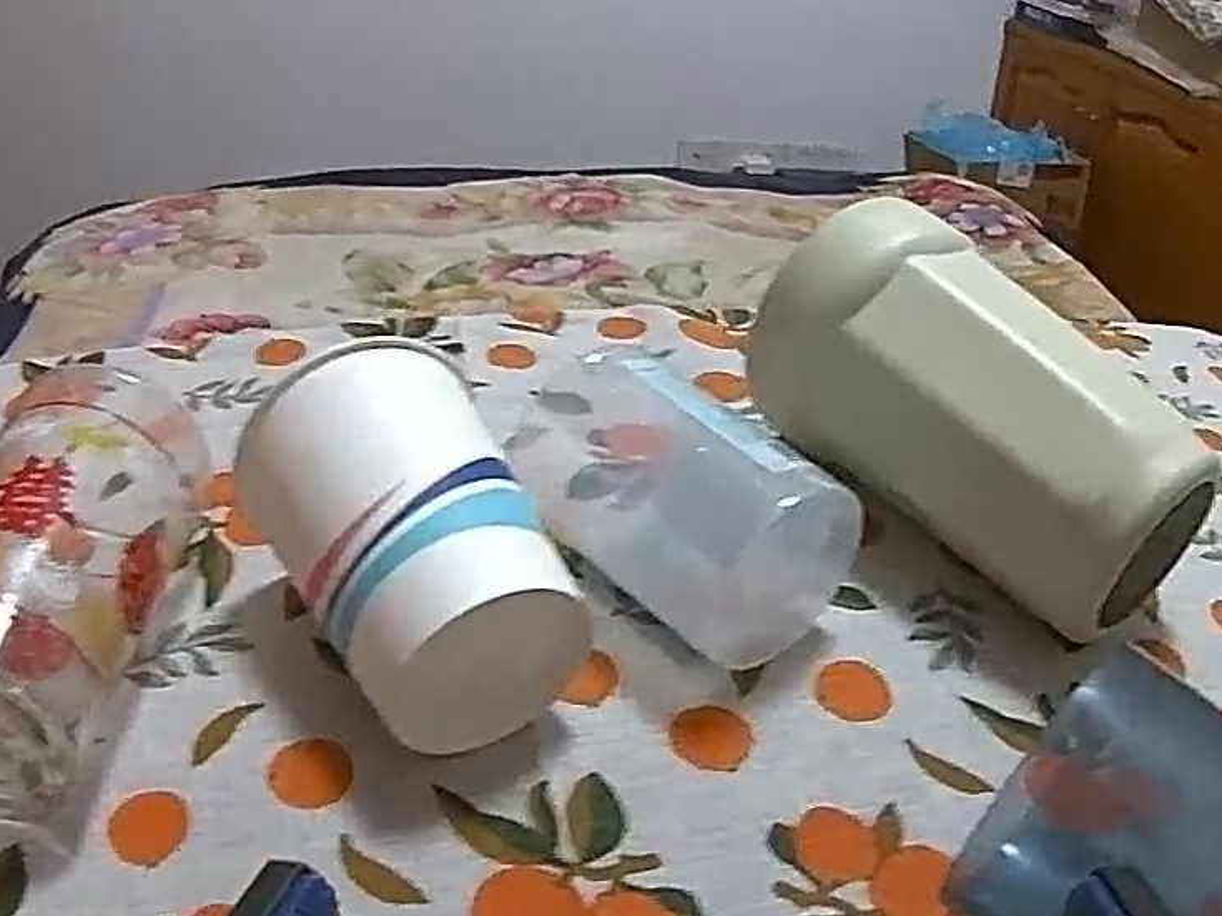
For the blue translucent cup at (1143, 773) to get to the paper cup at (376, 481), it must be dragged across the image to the left.
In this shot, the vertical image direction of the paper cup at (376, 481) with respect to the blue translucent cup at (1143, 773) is up.
